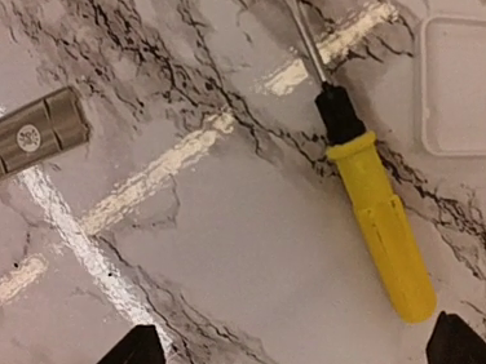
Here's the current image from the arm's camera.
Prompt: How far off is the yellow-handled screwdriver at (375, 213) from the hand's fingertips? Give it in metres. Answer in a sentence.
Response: The distance from the fingertips to the yellow-handled screwdriver at (375, 213) is 0.071 m.

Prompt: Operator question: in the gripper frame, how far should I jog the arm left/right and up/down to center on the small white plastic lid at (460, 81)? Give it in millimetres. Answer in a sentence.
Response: To center the small white plastic lid at (460, 81) on the tool axis, the gripper moves 69 mm to the right and 25 mm up.

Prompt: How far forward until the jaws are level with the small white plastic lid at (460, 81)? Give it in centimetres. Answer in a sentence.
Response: Depth-wise, along the approach, the small white plastic lid at (460, 81) lies in front of the fingers by 10.1 cm.

